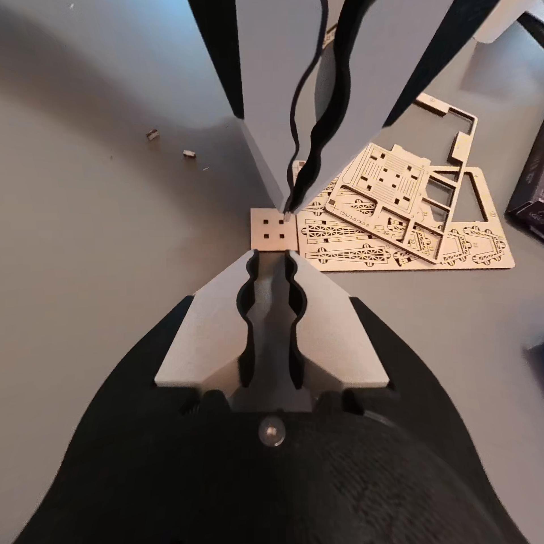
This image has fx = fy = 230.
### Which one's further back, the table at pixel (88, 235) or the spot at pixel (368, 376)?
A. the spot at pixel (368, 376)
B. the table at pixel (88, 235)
B. the table at pixel (88, 235)

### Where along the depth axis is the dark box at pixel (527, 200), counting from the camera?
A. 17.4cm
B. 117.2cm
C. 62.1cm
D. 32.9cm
A. 17.4cm

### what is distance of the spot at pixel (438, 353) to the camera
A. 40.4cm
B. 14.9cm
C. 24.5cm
B. 14.9cm

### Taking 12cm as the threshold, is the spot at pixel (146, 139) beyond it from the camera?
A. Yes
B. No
A. Yes

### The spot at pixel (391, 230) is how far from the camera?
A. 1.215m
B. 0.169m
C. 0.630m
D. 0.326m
B. 0.169m

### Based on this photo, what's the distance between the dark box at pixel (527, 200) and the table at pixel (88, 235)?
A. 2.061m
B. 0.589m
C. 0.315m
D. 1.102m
C. 0.315m

